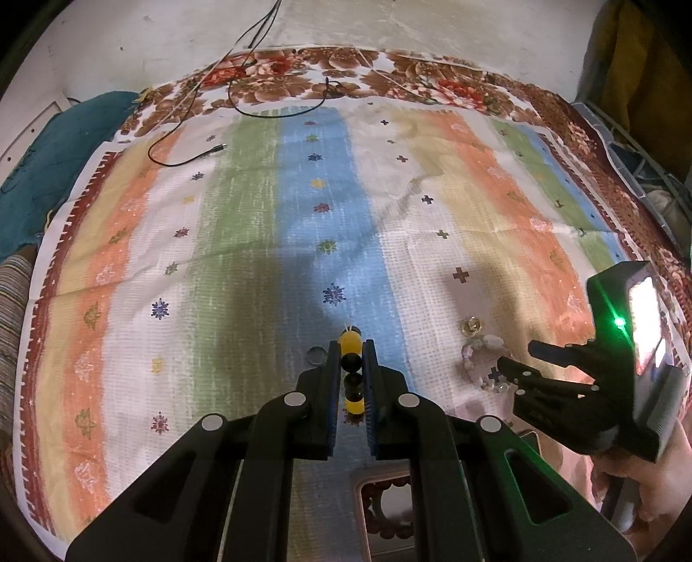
Question: Estimate how far from the lens the spot at pixel column 380, row 334 is. I need it in millimeters.
Answer: 244

Question: The spot at pixel column 480, row 283 is how far from the spot at pixel column 535, row 320, in millimeters?
Answer: 86

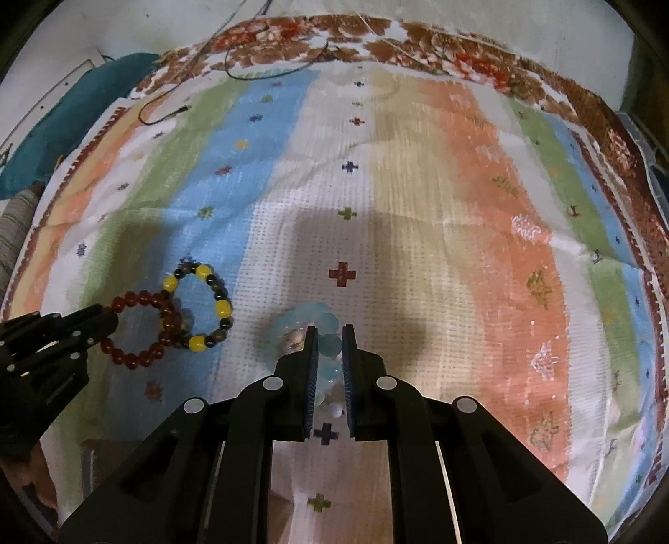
Question: Estimate how far from the lens the spot at pixel column 399, row 376 is. I need it in millimeters.
Answer: 160

Question: The spot at pixel column 408, row 396 is how far from the spot at pixel column 394, row 66, in millimeters?
Answer: 578

